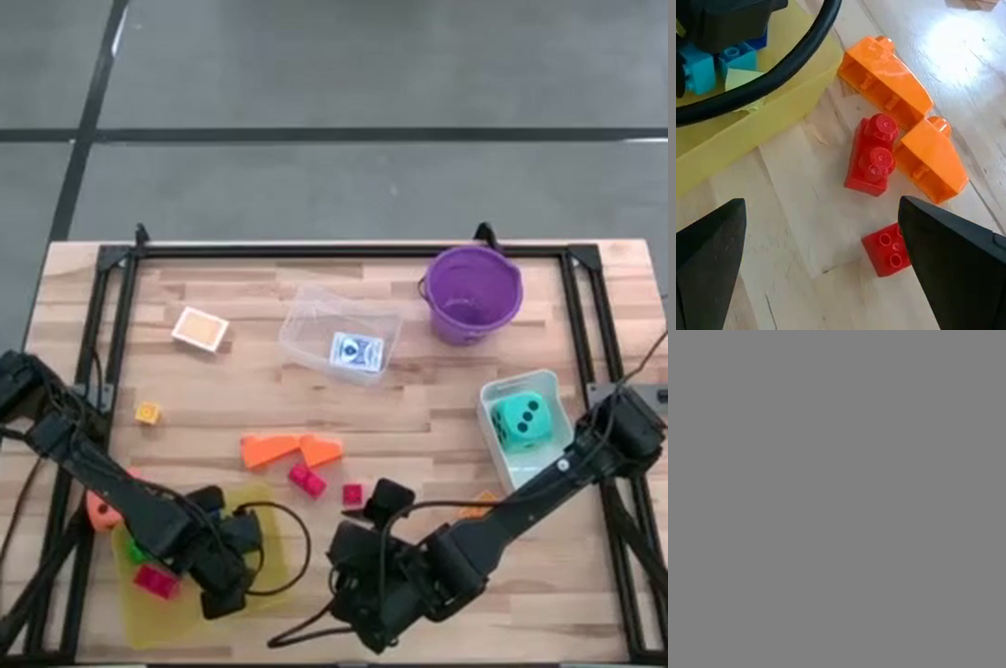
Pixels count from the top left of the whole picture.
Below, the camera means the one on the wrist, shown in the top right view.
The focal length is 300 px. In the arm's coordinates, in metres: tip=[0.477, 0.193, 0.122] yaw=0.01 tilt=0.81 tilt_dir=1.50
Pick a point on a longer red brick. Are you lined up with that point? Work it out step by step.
Longer red brick: pixel (873, 156)
Where the gripper would land if it went straight down: (799, 262)
Offset right in the picture ≈ 0.053 m
Offset up in the picture ≈ 0.073 m
Picture right, in the arm's axes = (cos(yaw), sin(yaw)) = (cos(0.01), sin(0.01)) = (1.000, 0.010)
Picture up, in the arm's axes = (-sin(yaw), cos(yaw)) = (-0.010, 1.000)
Move = offset right × picture right + offset up × picture up = 0.053 × (1.000, 0.010) + 0.073 × (-0.010, 1.000) = (0.052, 0.074) m
Target = tip + move = (0.477, 0.193) + (0.052, 0.074) = (0.529, 0.267) m
Distance to move = √(0.052² + 0.074²) = 0.090 m
Lined up (within 0.02 m)? 0.090 ≥ 0.02, so no
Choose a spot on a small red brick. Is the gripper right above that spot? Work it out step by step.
Small red brick: pixel (887, 249)
Where the gripper would land if it went straight down: (799, 262)
Offset right in the picture ≈ 0.063 m
Offset up in the picture ≈ 0.007 m
Picture right, in the arm's axes = (cos(yaw), sin(yaw)) = (cos(0.01), sin(0.01)) = (1.000, 0.010)
Picture up, in the arm's axes = (-sin(yaw), cos(yaw)) = (-0.010, 1.000)
Move = offset right × picture right + offset up × picture up = 0.063 × (1.000, 0.010) + 0.007 × (-0.010, 1.000) = (0.063, 0.008) m
Target = tip + move = (0.477, 0.193) + (0.063, 0.008) = (0.540, 0.201) m
Distance to move = √(0.063² + 0.008²) = 0.064 m
Lined up (within 0.02 m)? 0.064 ≥ 0.02, so no
